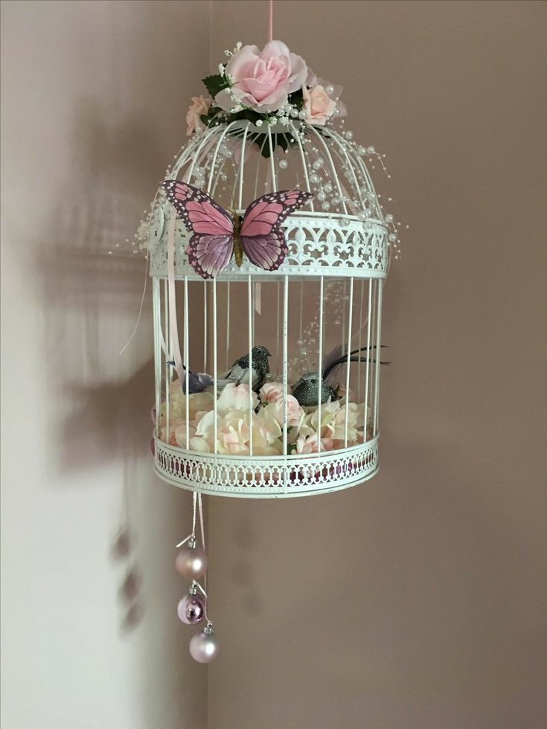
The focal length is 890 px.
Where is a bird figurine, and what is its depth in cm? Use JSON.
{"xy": [320, 384], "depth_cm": 75.8}
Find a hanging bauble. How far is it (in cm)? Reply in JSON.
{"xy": [192, 607], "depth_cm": 90.2}
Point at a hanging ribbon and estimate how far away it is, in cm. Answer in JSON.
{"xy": [173, 301], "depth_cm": 74.1}
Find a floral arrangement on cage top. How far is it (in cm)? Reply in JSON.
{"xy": [265, 94], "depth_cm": 73.6}
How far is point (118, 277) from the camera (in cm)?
90.7
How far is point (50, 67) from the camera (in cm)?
80.6
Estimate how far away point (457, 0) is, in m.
0.907
